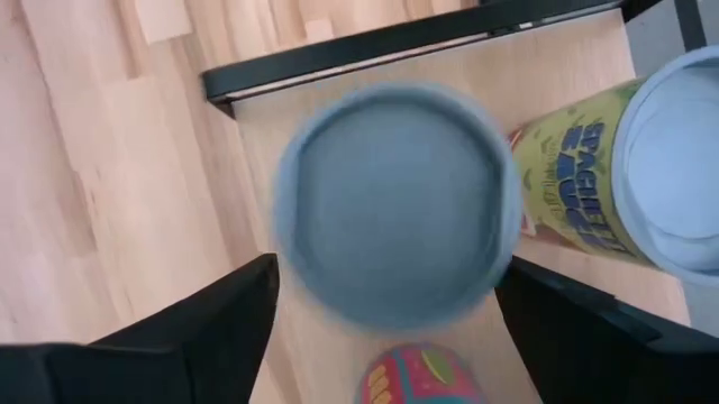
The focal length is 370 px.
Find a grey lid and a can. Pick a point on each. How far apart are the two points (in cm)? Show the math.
Grey lid: pixel (398, 203), depth ≈ 10.3 cm
Can: pixel (615, 158), depth ≈ 9.7 cm
Difference across the image ≈ 5.9 cm
Depth difference = 10.3 − 9.7 = 0.6 cm
Straight-line distance = √(difference across the image² + depth difference²) = √(5.9² + 0.6²) = 5.9 cm
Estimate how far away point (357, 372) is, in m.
0.182
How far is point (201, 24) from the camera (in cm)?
32.1
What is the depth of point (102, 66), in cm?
32.0
